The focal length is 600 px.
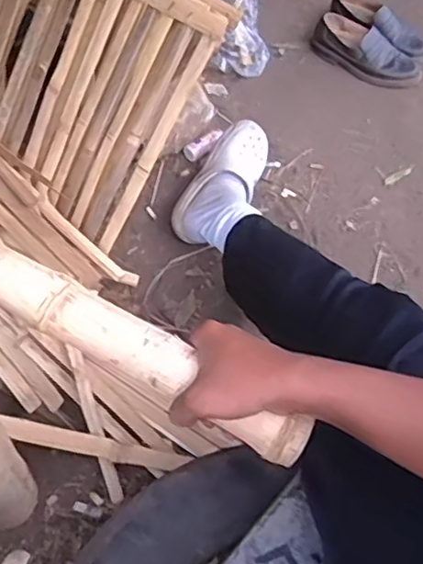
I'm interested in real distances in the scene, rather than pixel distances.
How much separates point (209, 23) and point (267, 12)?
0.724 metres

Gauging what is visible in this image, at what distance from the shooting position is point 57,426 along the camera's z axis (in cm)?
87.9

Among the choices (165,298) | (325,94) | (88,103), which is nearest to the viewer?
(88,103)

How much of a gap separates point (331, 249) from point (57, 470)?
24.40 inches

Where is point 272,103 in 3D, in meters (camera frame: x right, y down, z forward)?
(0.135, -0.399, 1.292)

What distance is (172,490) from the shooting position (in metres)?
0.692

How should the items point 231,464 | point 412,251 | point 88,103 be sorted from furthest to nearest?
point 412,251, point 88,103, point 231,464

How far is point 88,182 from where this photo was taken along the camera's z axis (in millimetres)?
964

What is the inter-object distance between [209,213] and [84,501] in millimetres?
481

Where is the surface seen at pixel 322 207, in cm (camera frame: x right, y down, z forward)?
(22.2, -15.2, 118.5)

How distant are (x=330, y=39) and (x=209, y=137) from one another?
428mm

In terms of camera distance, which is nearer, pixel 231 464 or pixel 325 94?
pixel 231 464

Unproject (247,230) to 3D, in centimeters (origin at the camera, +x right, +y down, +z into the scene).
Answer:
(5.5, -8.3, 92.5)

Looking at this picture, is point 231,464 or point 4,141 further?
point 4,141

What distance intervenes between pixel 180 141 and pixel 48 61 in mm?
329

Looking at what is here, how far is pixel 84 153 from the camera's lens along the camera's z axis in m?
0.947

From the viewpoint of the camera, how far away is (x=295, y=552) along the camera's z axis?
604mm

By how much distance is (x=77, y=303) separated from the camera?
520mm

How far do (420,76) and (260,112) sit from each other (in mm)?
405

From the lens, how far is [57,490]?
0.875 m

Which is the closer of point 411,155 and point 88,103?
point 88,103

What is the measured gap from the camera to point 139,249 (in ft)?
3.594

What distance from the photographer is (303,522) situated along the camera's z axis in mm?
615
